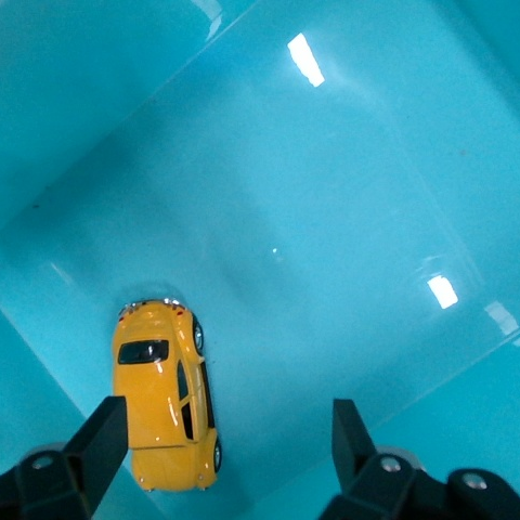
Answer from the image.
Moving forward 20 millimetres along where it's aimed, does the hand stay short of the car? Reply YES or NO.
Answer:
YES
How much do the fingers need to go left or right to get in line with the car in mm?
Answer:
35 millimetres left
